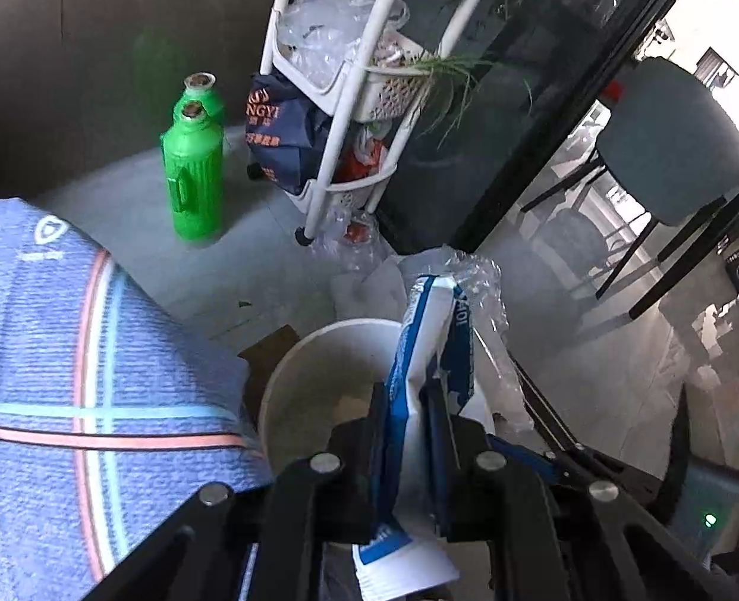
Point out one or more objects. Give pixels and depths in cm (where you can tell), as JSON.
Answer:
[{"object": "flattened blue-and-white plastic package wrapper", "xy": [425, 355], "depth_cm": 12.3}, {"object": "blue patterned cloth", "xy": [52, 379]}, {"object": "white trash bucket", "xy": [302, 379]}]

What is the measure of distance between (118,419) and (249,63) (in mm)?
1036

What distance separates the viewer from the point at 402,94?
2.058 ft

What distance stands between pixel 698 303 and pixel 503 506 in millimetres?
2657

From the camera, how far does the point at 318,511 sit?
0.067 meters

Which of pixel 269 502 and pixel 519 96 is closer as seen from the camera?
pixel 269 502

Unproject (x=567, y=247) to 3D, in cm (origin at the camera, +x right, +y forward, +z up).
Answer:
(85.3, 141.4, 23.1)

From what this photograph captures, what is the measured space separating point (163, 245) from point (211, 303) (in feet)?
0.687

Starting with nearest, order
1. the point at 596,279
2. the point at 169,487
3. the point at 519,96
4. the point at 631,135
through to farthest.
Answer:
the point at 169,487 < the point at 519,96 < the point at 631,135 < the point at 596,279

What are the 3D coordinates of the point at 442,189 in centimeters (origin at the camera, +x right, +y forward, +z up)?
(16.3, 80.2, 25.5)

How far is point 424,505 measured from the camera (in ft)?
0.299

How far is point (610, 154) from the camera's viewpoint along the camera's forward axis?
981mm

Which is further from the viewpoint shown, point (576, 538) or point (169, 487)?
point (169, 487)

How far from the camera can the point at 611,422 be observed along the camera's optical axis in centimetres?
99.5

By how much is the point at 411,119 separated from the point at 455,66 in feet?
0.627

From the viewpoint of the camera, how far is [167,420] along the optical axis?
146 mm

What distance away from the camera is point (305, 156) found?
73.9 cm

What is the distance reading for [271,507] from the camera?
6.3cm
